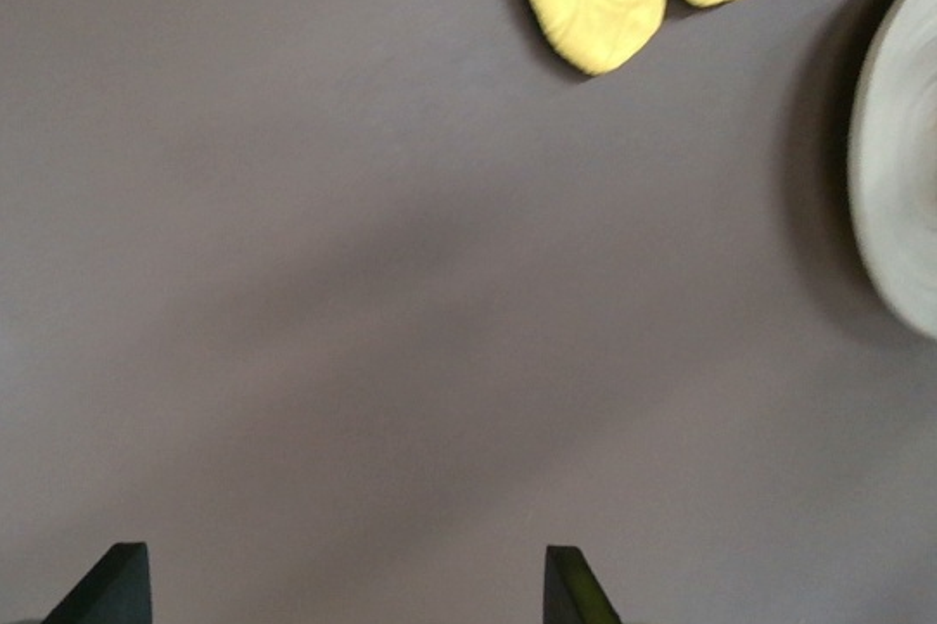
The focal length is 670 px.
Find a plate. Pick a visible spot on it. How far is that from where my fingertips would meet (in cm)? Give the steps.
Where the fingertips would meet: at (347, 585), depth ≈ 16.4 cm
Plate: at (892, 139), depth ≈ 49.0 cm
Ahead = object depth - fingertip depth = 49.0 - 16.4 = 32.6 cm
Right of the fingertips ≈ 38.2 cm
Down from the fingertips ≈ -20.5 cm
Total distance = √(ahead² + right² + down²) = √(32.6² + 38.2² + (-20.5)²) = 54.2 cm
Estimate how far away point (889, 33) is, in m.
0.46
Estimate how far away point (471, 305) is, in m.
0.41
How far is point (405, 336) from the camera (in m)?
0.40
